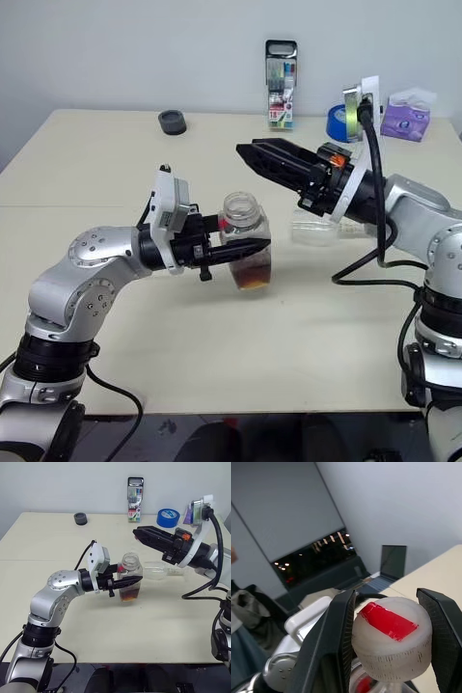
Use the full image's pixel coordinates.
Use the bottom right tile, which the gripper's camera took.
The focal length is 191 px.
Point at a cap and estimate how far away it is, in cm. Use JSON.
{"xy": [391, 637], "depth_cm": 7.4}
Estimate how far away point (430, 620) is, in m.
0.080
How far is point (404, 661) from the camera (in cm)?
7.6
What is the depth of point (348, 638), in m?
0.070
